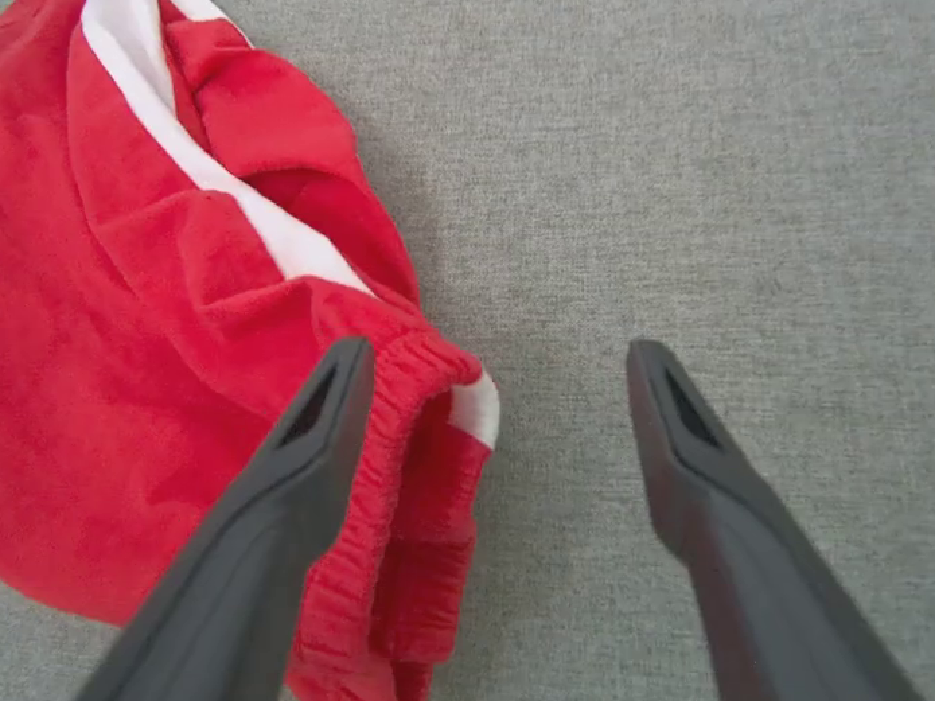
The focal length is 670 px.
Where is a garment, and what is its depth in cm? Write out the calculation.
Position in the image: (85, 328)
Endpoints: (5, 581), (360, 161)
Span in pixels = sqrt((360 - 5)^2 + (581 - 161)^2) = 550 px
Real span: about 15.7 cm
Depth = focal length * real span / span in pixels = 670 * 15.7 / 550 = 19.1 cm
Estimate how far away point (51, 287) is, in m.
0.210
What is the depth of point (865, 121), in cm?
20.0
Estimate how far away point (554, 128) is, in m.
0.216
